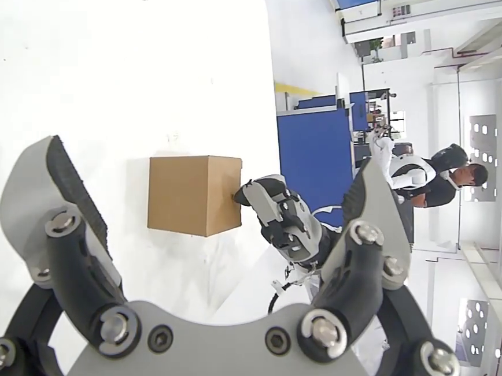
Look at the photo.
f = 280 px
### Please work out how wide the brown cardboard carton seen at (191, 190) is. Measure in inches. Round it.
4 in

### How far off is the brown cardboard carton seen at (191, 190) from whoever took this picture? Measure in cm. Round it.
28 cm

